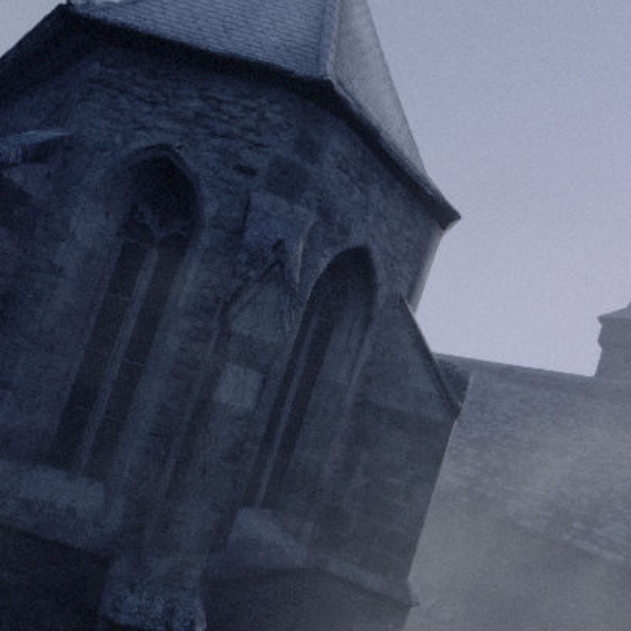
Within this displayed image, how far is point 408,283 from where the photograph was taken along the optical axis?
7174mm

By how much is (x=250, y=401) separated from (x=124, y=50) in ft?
13.9

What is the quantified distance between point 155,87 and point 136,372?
3.08 m

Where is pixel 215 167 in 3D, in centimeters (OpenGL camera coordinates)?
(-104, 151, -544)

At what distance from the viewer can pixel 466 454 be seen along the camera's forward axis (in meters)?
17.4

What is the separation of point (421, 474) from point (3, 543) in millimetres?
4739

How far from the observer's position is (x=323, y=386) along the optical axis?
6.53 metres

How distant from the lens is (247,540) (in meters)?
5.53

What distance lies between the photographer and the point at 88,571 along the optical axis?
4.53m

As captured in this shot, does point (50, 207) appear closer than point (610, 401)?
Yes

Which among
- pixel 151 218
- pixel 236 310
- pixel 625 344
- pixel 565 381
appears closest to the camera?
pixel 236 310

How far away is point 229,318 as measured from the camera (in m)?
4.16

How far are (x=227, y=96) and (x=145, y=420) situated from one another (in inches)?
138

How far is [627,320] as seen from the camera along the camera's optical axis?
2978cm

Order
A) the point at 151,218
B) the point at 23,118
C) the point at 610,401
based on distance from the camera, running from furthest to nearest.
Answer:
the point at 610,401
the point at 23,118
the point at 151,218

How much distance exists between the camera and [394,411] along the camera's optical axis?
22.0 ft

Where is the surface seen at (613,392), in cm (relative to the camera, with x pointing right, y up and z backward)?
(1191, -313, -1904)

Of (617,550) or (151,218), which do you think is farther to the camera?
(617,550)

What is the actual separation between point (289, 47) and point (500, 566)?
46.9ft

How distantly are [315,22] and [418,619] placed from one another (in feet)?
38.0

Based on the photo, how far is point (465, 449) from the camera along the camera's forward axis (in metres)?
17.7

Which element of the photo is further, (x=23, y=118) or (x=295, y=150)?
(x=23, y=118)

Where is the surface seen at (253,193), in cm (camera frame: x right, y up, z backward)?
(-63, 122, -534)
